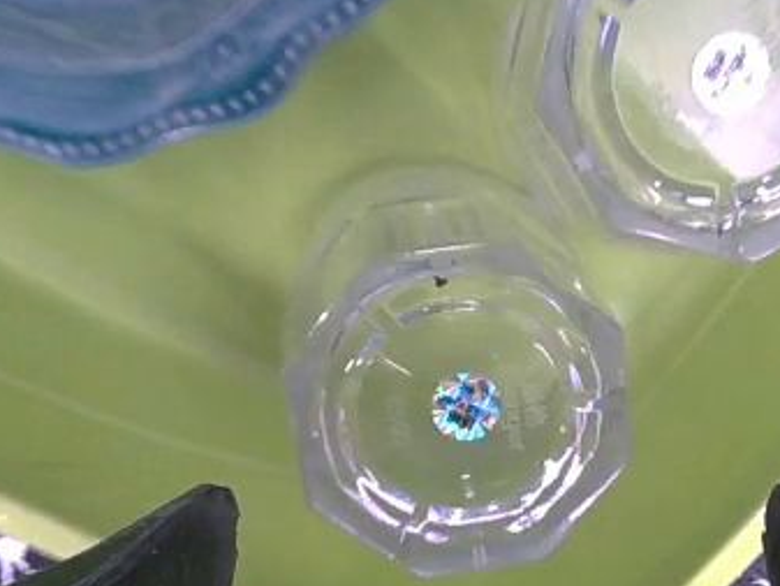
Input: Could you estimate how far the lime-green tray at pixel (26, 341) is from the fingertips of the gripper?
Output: 0.148 m
